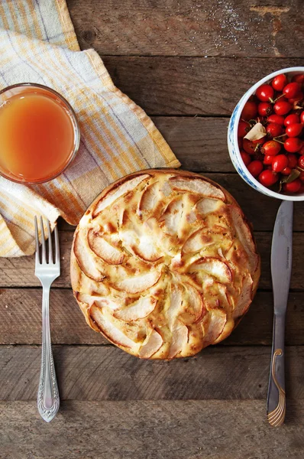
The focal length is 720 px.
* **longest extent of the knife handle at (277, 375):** 11 cm.
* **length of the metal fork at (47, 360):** 20 cm.
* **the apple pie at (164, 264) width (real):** 17 cm.
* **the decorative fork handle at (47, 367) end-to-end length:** 13 cm.
